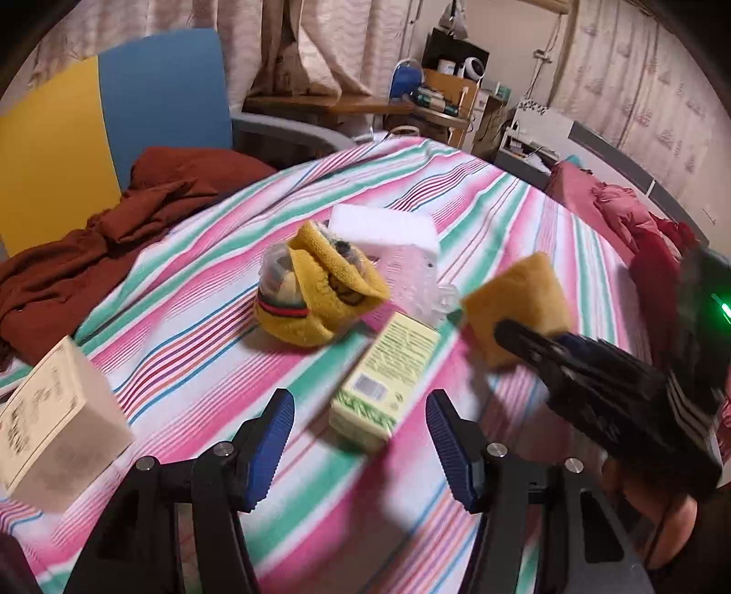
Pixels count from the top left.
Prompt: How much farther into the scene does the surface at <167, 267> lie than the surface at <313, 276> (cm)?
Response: Approximately 4.6 cm.

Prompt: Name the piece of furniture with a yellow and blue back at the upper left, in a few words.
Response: A chair

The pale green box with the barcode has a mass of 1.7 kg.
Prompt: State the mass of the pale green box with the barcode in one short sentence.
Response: The pale green box has a mass of 1.7 kg.

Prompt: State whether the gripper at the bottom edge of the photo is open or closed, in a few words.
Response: It is open

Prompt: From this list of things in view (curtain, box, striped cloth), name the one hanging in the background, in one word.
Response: Curtain

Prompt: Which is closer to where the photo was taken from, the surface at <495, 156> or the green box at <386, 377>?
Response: The green box at <386, 377>.

